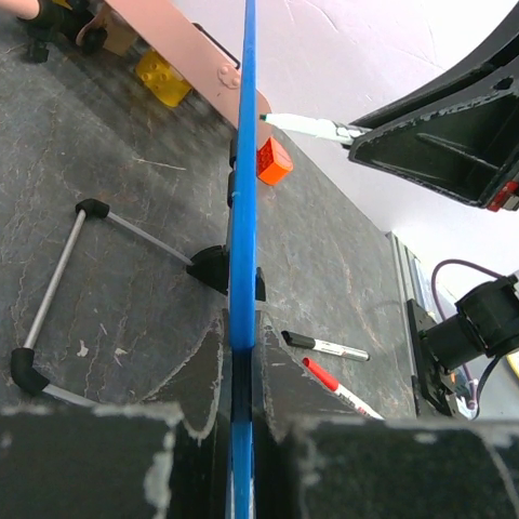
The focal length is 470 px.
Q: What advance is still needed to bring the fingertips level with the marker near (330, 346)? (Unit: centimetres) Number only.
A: 15.0
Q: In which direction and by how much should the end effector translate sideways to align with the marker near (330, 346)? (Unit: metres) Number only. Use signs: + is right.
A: 0.081
